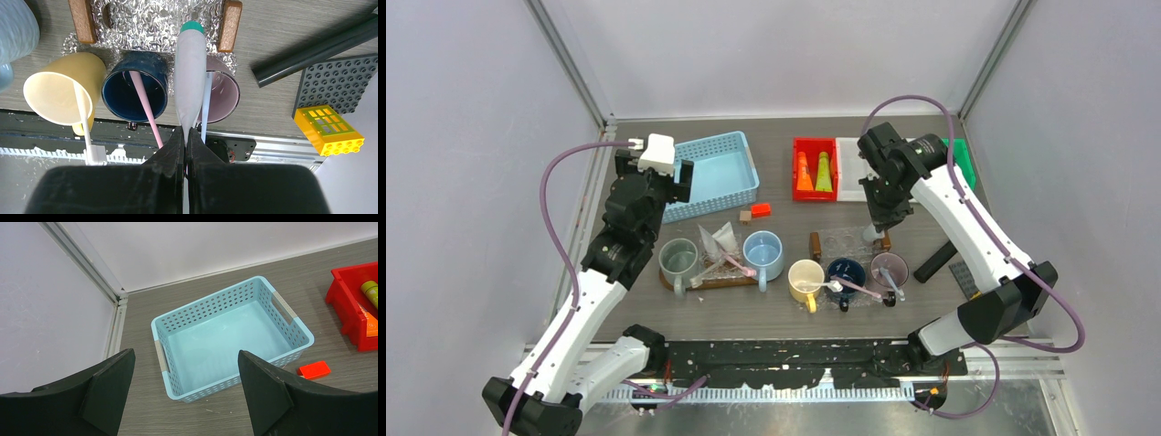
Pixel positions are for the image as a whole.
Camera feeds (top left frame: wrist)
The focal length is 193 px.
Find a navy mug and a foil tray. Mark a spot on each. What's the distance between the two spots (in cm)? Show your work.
Navy mug: pixel (120, 93), depth ≈ 30.3 cm
Foil tray: pixel (151, 22), depth ≈ 23.1 cm
Offset in the image plane ≈ 10.3 cm
Depth offset = 30.3 − 23.1 = 7.2 cm
Straight-line distance = √(offset in the image plane² + depth offset²) = √(10.3² + 7.2²) = 12.6 cm
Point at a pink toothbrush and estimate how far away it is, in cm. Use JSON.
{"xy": [144, 107], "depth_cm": 28.5}
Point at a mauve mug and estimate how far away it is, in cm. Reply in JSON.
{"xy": [225, 96], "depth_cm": 30.6}
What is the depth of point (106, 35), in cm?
23.6
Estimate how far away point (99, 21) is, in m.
0.227
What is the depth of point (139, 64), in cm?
25.2
